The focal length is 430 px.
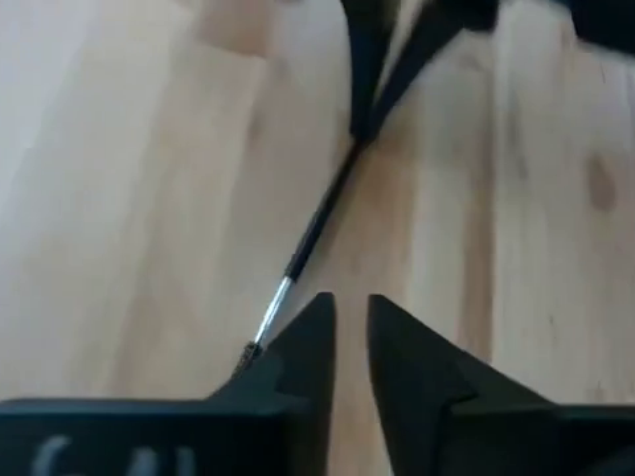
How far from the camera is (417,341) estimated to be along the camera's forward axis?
0.255 ft

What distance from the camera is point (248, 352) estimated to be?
0.583ft

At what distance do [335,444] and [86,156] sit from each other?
0.543 feet

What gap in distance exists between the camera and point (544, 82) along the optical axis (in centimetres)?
25.9

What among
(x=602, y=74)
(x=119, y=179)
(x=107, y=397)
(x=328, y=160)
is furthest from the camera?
(x=602, y=74)

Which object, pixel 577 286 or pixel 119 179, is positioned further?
pixel 577 286

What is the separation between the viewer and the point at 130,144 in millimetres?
198

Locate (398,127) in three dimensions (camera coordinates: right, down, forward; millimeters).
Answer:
(43, -59, 229)

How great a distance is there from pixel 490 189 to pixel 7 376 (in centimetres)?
23.2

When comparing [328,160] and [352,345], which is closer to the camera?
[352,345]

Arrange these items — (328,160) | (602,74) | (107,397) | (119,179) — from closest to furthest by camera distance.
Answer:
(107,397) < (119,179) < (328,160) < (602,74)

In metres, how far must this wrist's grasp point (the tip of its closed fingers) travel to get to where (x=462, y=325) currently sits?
0.109

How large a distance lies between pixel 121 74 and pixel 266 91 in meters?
0.071

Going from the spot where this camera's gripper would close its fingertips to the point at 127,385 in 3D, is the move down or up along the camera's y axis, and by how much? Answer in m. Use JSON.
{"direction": "down", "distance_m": 0.038}

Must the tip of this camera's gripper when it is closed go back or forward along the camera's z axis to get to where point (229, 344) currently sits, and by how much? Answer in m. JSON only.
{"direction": "forward", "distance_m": 0.069}

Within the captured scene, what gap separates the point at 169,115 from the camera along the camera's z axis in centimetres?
20.7

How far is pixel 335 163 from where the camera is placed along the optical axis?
0.215 m

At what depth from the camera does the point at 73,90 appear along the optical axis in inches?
7.93

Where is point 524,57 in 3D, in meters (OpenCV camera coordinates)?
(0.128, -0.112, 0.263)

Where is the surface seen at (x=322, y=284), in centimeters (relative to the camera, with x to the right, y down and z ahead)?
(0.2, 2.1, 19.3)

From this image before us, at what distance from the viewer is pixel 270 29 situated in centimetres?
23.5

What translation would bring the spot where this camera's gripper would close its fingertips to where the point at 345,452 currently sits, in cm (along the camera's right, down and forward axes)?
(0.1, 6.7, 6.3)

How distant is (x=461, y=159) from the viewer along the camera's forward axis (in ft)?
0.754

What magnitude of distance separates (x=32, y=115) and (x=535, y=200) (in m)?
0.252

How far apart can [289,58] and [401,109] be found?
0.066 metres

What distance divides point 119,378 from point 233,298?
54mm

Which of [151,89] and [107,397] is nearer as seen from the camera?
[107,397]
